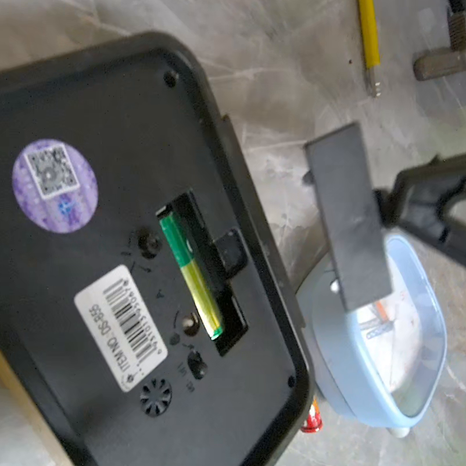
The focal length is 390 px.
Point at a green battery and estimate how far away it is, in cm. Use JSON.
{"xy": [174, 233], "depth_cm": 13.2}
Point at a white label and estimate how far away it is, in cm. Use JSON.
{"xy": [115, 315], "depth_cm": 11.6}
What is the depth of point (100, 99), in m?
0.115
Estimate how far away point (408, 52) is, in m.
0.335
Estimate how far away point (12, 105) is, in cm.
9.9
